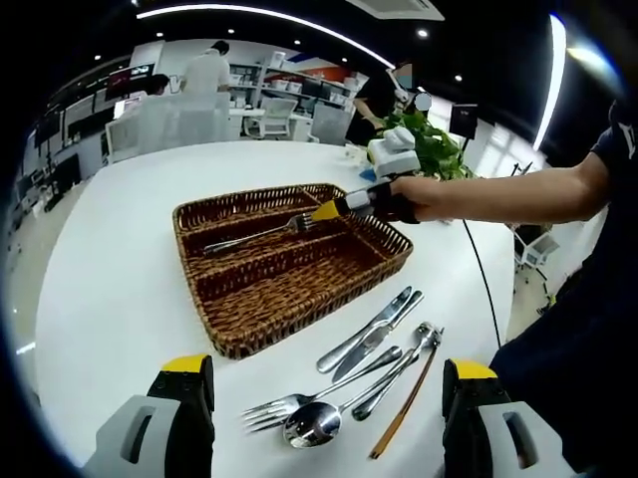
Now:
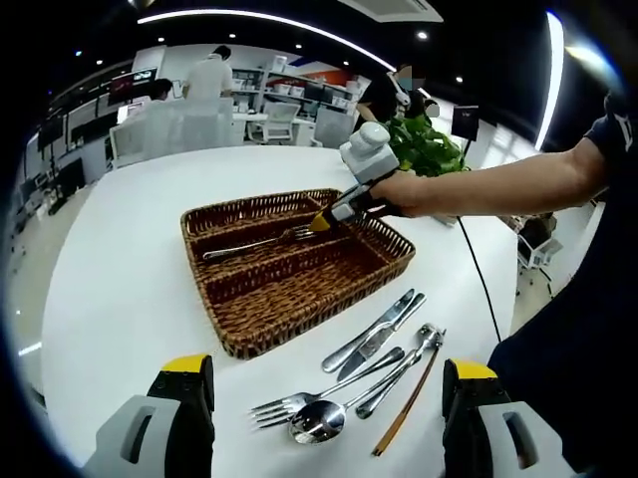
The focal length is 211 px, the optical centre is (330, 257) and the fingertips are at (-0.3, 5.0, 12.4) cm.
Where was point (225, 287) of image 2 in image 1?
[217, 283]
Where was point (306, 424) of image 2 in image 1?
[300, 428]
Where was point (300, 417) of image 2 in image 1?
[294, 422]
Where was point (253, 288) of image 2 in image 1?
[246, 284]
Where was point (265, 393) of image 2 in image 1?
[258, 395]
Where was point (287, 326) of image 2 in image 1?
[280, 324]
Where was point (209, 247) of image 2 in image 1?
[202, 242]
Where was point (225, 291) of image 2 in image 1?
[217, 288]
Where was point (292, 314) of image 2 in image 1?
[286, 312]
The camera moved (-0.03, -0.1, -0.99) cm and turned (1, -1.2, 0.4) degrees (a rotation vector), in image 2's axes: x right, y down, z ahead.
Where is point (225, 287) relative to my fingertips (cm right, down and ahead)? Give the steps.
Match in image 1: (217, 283)
Lens distortion: too large to triangulate
Estimated depth ≈ 22.7 cm
Right of the camera ≈ -12.5 cm
Down from the camera ≈ 3.6 cm
Offset = (right, down, depth) - fingertips = (-12.5, 3.6, 22.7) - (-0.3, 5.0, 12.4) = (-12.2, -1.4, 10.3) cm
Between the fingers? no
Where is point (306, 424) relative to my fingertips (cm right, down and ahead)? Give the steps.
Match in image 1: (300, 428)
Lens distortion: too large to triangulate
Estimated depth ≈ 13.7 cm
Right of the camera ≈ -2.1 cm
Down from the camera ≈ 14.3 cm
Offset = (right, down, depth) - fingertips = (-2.1, 14.3, 13.7) - (-0.3, 5.0, 12.4) = (-1.8, 9.3, 1.3) cm
Between the fingers? no
